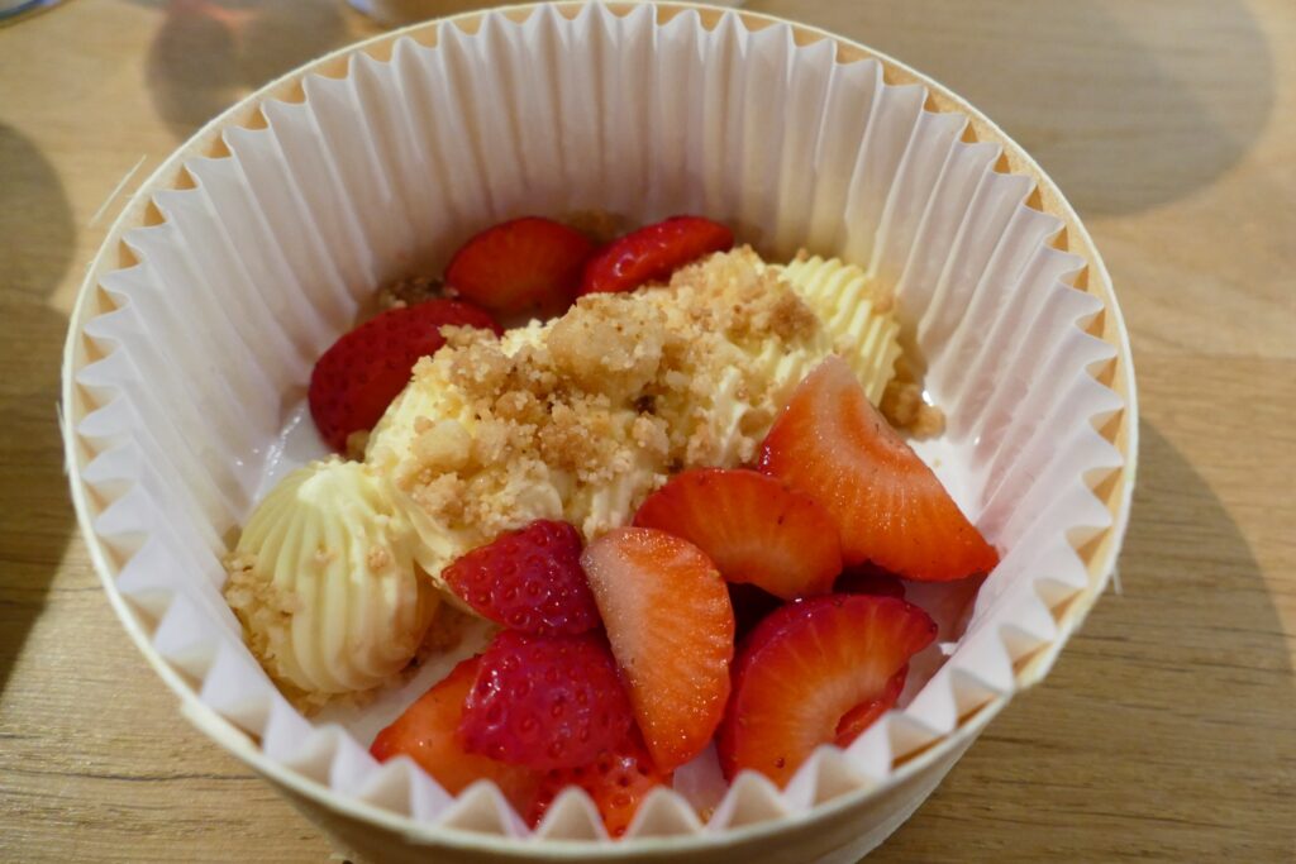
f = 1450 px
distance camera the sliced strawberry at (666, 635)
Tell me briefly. Around 17.4 centimeters.
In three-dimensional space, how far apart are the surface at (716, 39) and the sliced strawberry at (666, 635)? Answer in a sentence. My estimate is 9.1 centimeters.
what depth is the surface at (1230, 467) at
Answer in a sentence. That's 21.4 centimeters.
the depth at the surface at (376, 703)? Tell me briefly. Looks like 19.0 centimeters.
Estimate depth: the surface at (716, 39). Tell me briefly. Estimated at 21.3 centimeters.
